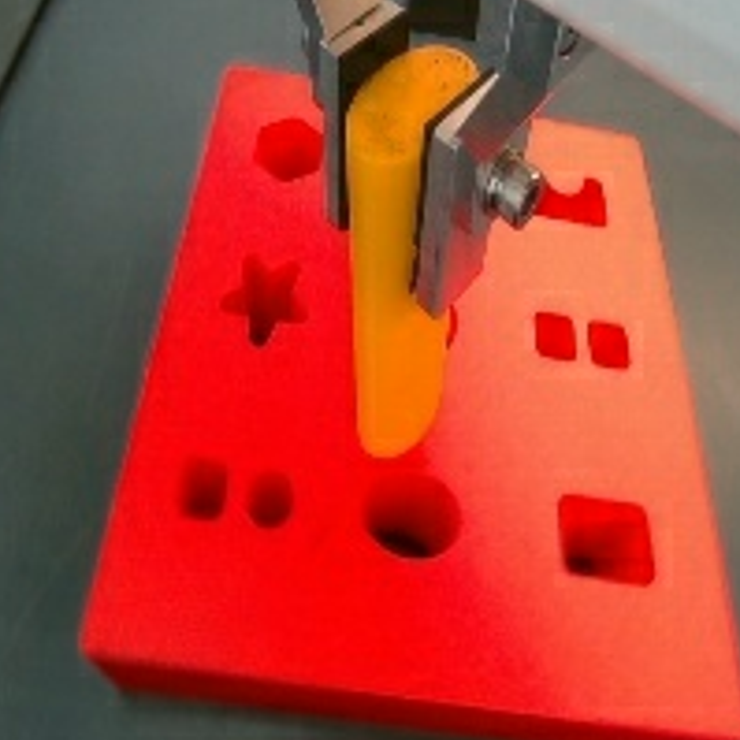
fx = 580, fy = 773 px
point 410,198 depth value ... 12.5cm.
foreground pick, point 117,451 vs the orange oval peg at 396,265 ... The orange oval peg at 396,265.
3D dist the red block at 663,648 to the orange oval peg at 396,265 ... 15.5cm.
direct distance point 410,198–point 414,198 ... 0.1cm.
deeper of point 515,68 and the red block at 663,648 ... The red block at 663,648.
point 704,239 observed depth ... 36.4cm.
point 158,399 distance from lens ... 22.8cm.
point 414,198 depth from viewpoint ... 12.5cm.
